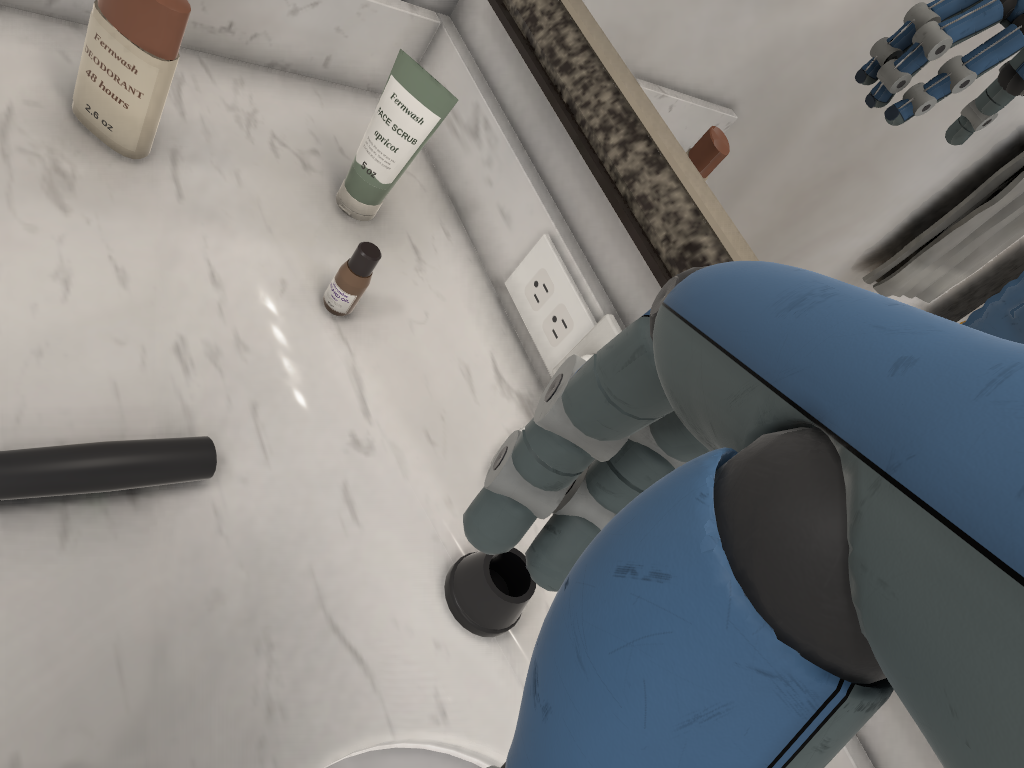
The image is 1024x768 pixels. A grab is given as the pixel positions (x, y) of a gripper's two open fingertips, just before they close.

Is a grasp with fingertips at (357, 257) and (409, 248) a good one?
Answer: No

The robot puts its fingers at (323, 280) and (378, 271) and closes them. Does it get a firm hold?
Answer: Yes

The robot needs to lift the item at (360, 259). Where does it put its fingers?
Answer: [[326, 262], [379, 294]]

